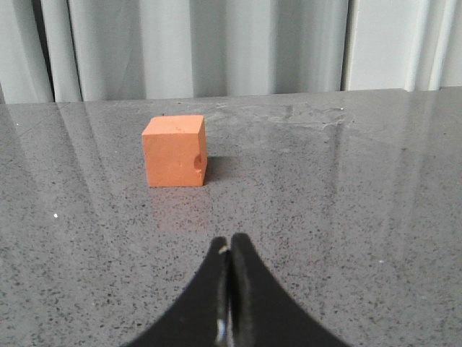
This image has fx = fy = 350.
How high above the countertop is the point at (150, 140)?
It's 5.5 centimetres up.
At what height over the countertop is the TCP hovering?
I'd estimate 10.6 centimetres.
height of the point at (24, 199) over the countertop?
It's 0.0 centimetres up.
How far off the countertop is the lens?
It's 18.5 centimetres up.
